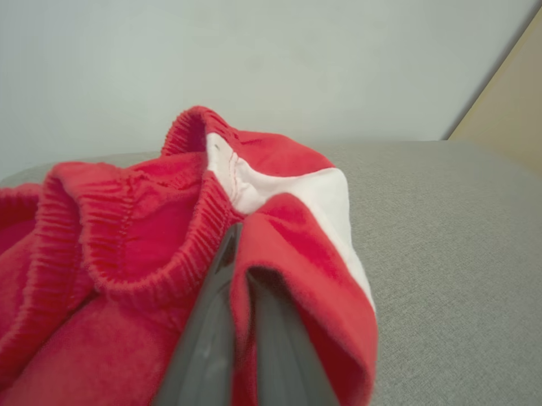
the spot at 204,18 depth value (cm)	36.3
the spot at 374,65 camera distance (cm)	50.7
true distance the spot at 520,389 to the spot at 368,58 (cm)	48.7
